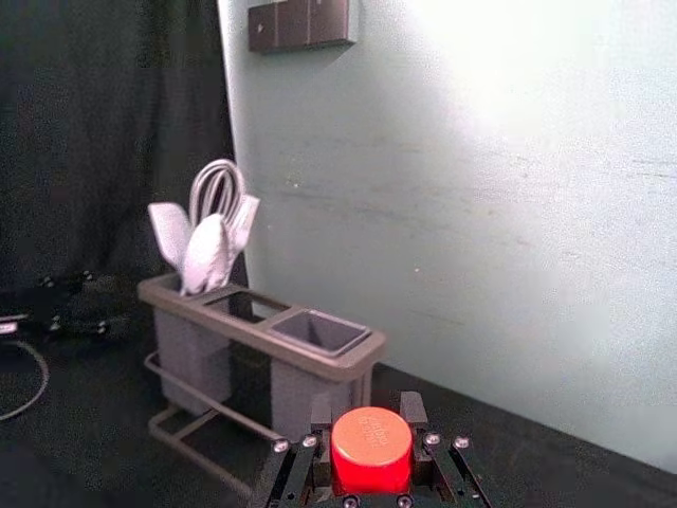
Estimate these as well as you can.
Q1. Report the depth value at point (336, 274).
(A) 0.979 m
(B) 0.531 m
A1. (A)

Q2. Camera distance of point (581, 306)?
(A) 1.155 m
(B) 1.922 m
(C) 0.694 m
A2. (C)

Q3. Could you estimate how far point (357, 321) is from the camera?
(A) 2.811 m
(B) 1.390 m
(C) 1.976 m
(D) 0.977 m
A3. (D)

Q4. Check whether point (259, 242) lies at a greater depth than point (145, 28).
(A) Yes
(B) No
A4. (A)

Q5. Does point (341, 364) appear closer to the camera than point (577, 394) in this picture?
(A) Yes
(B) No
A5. (A)

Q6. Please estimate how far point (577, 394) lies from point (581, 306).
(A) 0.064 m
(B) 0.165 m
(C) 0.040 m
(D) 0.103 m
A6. (B)

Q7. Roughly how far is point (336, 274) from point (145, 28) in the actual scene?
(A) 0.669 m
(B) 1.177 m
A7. (A)

